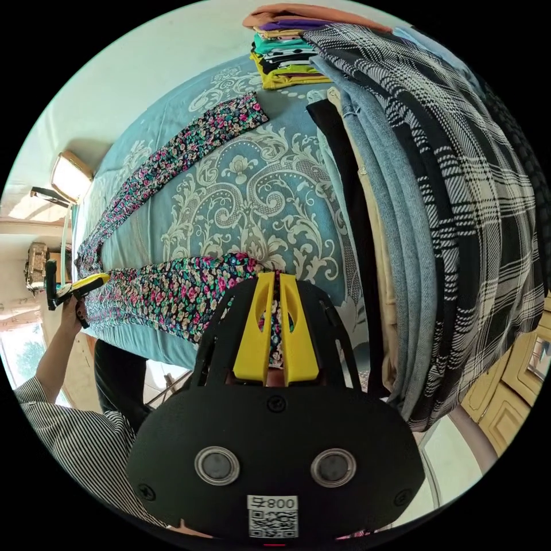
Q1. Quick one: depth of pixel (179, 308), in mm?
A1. about 213 millimetres

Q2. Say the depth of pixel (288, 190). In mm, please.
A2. about 192 millimetres

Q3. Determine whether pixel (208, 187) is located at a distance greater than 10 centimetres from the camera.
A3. yes

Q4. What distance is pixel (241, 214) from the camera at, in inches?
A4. about 8.2 inches

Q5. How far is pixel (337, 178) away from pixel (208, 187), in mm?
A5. about 194 millimetres

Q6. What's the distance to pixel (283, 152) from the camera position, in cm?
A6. about 18.8 centimetres

